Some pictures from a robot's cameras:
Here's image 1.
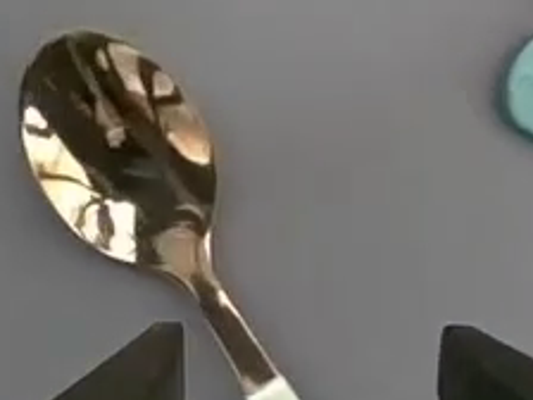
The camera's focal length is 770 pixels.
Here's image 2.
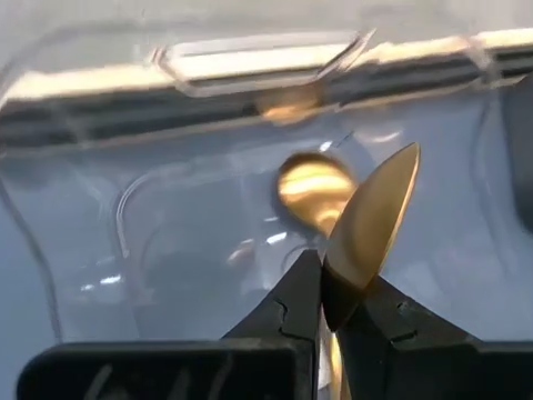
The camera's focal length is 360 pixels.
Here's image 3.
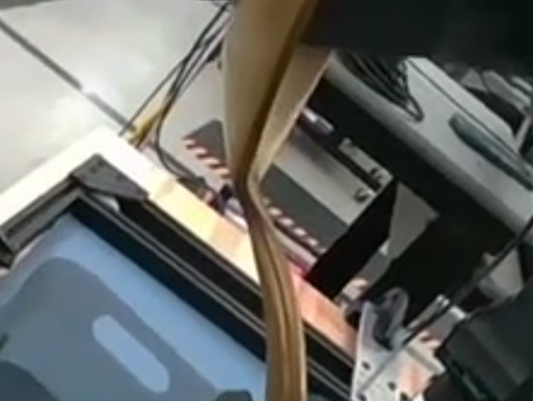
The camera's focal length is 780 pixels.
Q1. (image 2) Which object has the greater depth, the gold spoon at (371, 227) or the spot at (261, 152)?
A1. the spot at (261, 152)

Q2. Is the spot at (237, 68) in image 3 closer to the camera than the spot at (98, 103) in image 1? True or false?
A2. true

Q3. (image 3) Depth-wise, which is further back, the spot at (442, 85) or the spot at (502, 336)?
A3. the spot at (442, 85)

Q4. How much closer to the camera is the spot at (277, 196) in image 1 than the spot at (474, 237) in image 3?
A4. 83.9 centimeters

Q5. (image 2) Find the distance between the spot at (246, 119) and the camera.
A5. around 21.6 centimeters

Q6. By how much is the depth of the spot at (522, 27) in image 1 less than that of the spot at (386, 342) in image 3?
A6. 62.6 centimeters

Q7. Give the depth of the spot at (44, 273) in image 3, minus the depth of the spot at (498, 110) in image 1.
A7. 30.2 centimeters

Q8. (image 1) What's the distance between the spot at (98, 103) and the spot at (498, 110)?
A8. around 7.3 centimeters

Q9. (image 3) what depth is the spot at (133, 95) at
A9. around 321.4 centimeters

